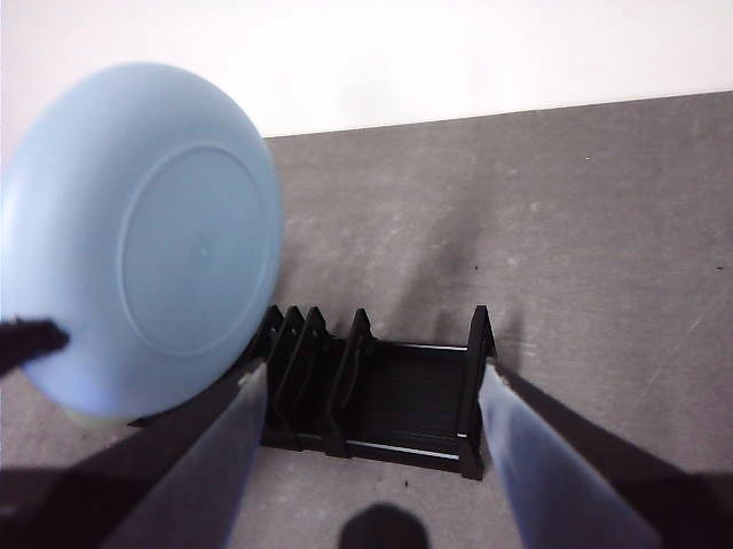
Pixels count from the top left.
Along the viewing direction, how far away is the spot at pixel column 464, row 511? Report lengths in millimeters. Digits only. 407
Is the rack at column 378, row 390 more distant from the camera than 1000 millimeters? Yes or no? no
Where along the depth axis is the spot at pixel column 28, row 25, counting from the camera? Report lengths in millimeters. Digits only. 842
